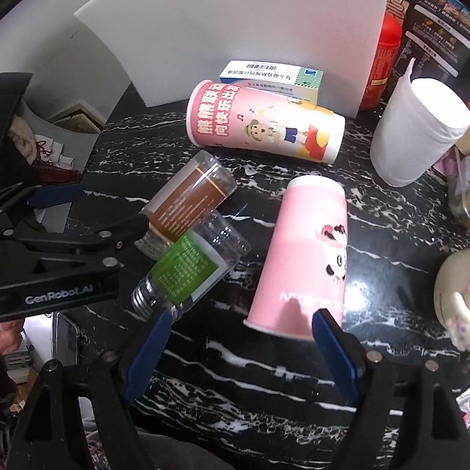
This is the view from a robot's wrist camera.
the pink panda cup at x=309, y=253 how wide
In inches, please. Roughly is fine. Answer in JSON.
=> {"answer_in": 3}
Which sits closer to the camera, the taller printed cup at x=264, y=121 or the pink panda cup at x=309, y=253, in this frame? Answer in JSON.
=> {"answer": "pink panda cup"}
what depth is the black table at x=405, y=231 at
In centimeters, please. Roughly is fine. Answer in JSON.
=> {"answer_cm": 21}
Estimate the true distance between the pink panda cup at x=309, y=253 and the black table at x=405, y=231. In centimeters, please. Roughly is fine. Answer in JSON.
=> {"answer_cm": 15}
